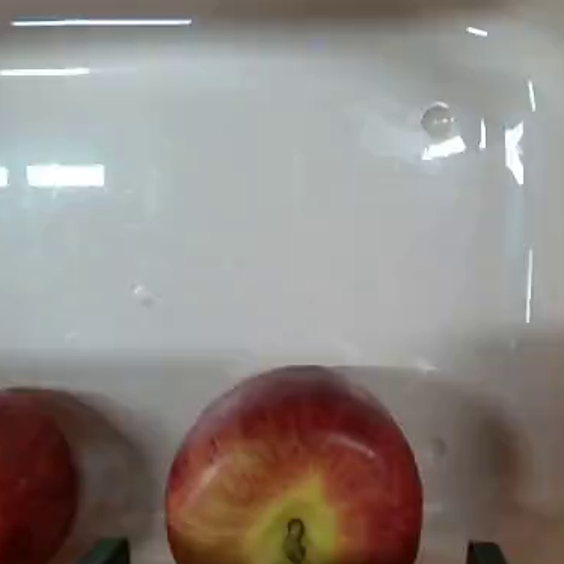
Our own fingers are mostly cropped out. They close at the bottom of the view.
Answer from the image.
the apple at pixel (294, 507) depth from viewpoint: 6 inches
